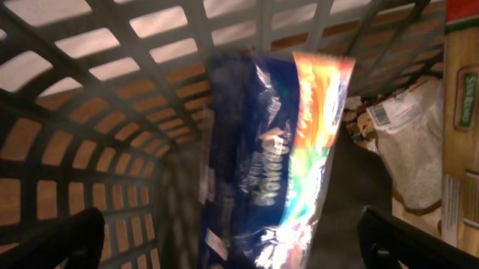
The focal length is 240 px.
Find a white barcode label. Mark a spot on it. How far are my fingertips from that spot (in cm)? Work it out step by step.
Where the fingertips would meet: at (237, 221), depth ≈ 9.5 cm
White barcode label: at (394, 113), depth ≈ 25.7 cm
Forward = object depth − fingertip depth = 25.7 − 9.5 = 16.2 cm
Right of the fingertips ≈ 16.6 cm
Down from the fingertips ≈ -5.7 cm
Straight-line distance = √(forward² + right² + down²) = √(16.2² + 16.6² + (-5.7)²) = 23.9 cm
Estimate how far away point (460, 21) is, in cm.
11.7
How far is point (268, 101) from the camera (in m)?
0.140
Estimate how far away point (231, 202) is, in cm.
15.5
